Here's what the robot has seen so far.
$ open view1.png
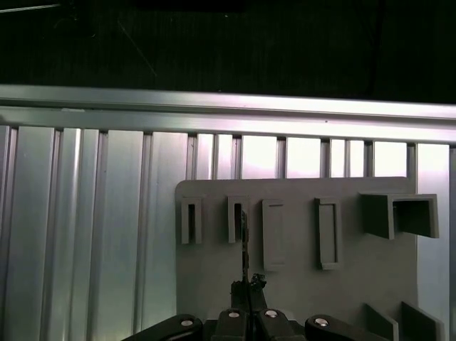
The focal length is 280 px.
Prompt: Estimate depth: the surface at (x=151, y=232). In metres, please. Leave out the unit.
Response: 0.242

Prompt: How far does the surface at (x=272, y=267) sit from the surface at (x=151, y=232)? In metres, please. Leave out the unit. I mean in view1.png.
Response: 0.106

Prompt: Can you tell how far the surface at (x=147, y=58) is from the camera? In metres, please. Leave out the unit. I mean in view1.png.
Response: 1.058

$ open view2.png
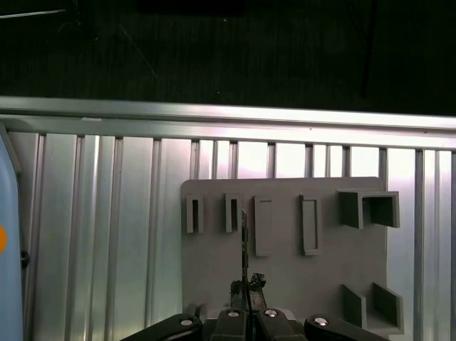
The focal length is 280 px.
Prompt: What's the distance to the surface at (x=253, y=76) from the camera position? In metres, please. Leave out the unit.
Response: 1.107

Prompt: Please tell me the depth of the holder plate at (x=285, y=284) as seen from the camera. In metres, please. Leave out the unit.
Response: 0.282

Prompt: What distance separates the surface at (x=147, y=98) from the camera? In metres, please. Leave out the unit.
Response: 1.091

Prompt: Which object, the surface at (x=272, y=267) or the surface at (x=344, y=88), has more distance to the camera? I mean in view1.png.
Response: surface at (x=344, y=88)

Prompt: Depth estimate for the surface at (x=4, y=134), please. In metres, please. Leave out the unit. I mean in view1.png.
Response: 0.244

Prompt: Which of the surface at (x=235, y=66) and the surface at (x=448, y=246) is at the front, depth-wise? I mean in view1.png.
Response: surface at (x=448, y=246)

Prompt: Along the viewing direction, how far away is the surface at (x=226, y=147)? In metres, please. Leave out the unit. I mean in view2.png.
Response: 0.292

